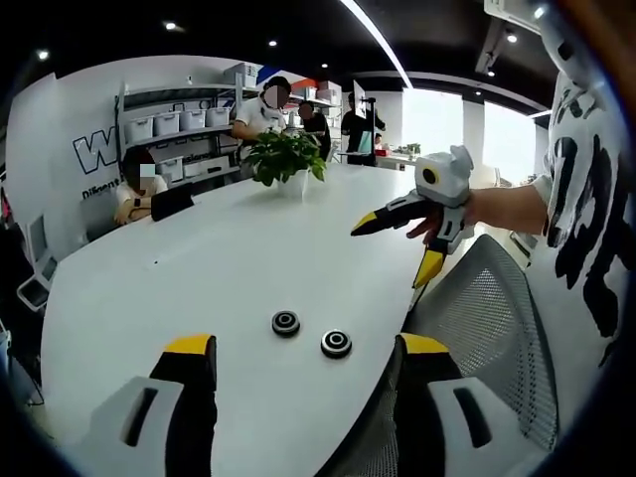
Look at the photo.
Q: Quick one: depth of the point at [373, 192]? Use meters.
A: I'd estimate 1.022 meters.
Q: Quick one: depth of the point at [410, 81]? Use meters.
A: I'd estimate 3.739 meters.
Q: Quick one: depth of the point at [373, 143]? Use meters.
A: I'd estimate 1.958 meters.
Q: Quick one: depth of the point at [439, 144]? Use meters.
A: I'd estimate 4.114 meters.
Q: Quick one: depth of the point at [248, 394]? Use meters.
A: I'd estimate 0.209 meters.
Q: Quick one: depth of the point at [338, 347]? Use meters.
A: I'd estimate 0.263 meters.
